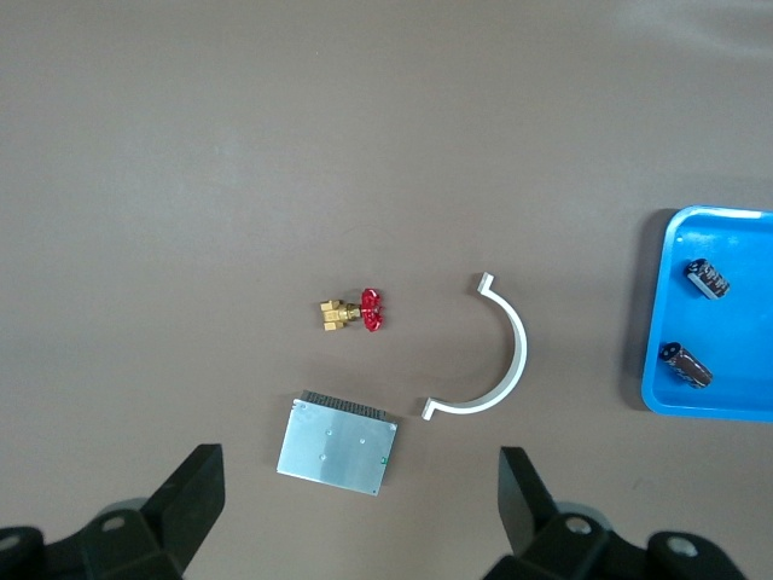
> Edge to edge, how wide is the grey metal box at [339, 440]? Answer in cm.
12.9 cm wide.
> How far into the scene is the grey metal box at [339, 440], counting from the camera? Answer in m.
That's 0.572 m.
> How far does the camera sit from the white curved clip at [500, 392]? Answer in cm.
I'd estimate 58.6 cm.
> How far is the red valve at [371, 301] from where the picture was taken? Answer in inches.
The depth is 21.7 in.
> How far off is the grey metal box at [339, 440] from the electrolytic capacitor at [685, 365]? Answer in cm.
Looks like 44.2 cm.
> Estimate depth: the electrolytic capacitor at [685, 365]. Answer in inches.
23.0 in from the camera.
